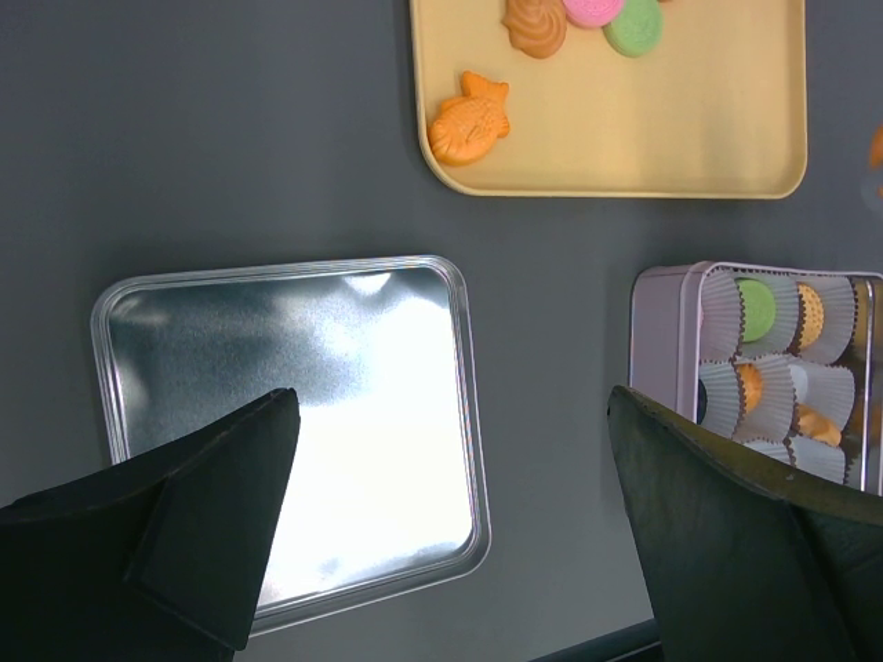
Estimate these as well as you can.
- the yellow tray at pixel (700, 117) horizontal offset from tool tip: Right 6.8 inches.
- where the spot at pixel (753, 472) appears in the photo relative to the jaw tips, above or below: Below.
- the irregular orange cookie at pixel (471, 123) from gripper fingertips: 7.7 inches.
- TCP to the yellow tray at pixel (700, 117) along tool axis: 10.9 inches.
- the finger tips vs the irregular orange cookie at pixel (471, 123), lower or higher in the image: Lower.
